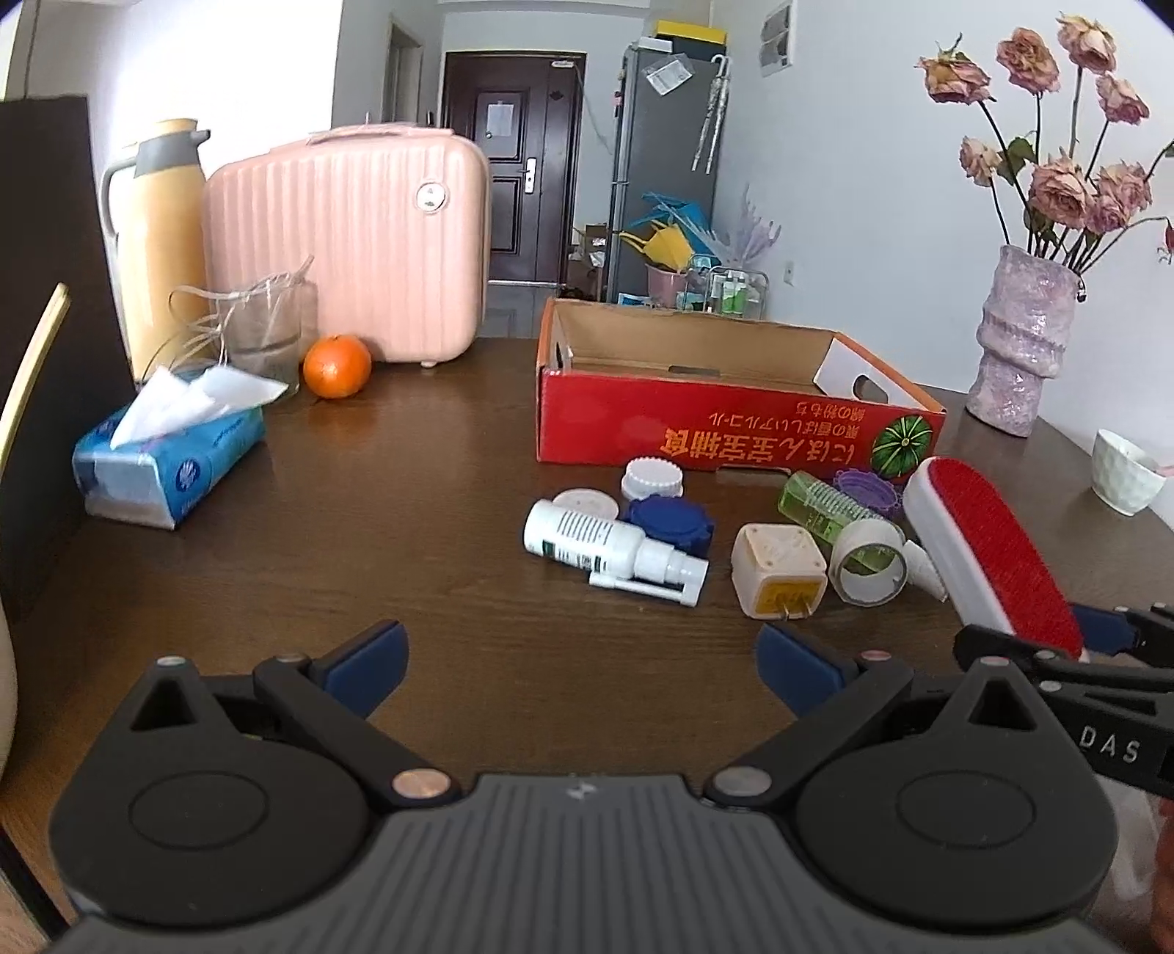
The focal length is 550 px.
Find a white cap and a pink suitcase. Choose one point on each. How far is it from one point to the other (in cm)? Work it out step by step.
White cap: at (650, 475), depth ~ 35.4 cm
Pink suitcase: at (389, 207), depth ~ 43.5 cm
Offset in the image plane ~ 33.4 cm
Depth offset = 43.5 - 35.4 = 8.1 cm
Total distance = sqrt(offset in the image plane**2 + depth offset**2) = sqrt(33.4**2 + 8.1**2) = 34.4 cm
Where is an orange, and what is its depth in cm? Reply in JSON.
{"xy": [336, 369], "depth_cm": 43.9}
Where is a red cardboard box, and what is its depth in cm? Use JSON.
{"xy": [706, 392], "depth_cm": 35.7}
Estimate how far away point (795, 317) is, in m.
1.737
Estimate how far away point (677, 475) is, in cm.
35.5
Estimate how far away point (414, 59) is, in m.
2.924
